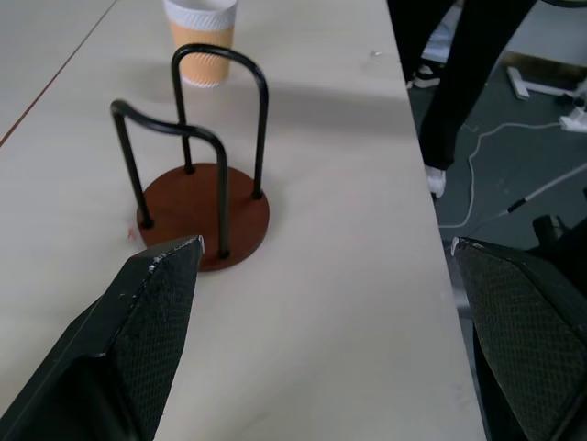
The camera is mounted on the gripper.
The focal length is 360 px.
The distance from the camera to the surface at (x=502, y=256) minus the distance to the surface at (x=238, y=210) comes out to -20.2 cm.
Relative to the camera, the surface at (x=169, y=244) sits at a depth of 9.1 cm.
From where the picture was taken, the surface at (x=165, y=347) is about 7.5 cm away.
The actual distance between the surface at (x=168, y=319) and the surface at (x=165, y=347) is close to 0.6 cm.
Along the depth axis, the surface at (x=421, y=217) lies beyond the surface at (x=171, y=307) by 24.4 cm.
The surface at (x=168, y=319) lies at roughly 7.7 cm from the camera.
